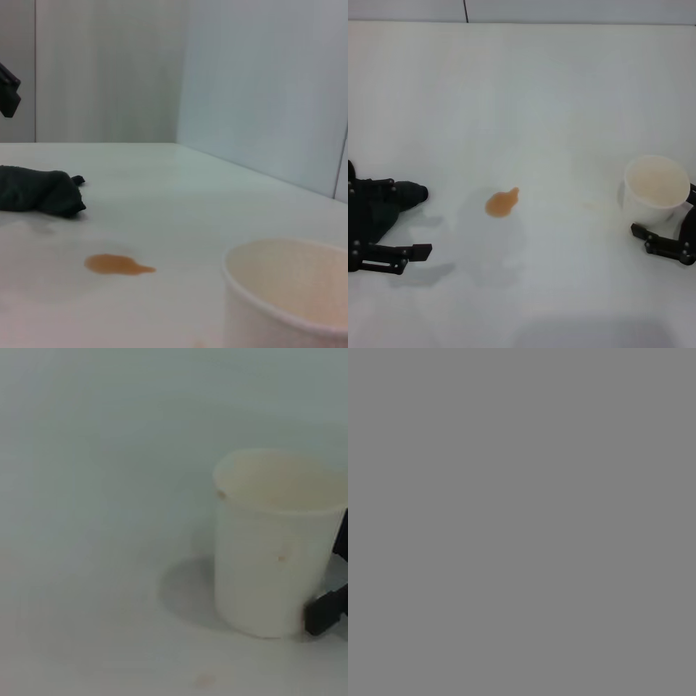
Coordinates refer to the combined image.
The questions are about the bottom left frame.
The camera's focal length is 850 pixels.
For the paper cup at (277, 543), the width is 61 millimetres.
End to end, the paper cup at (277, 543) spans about 96 millimetres.
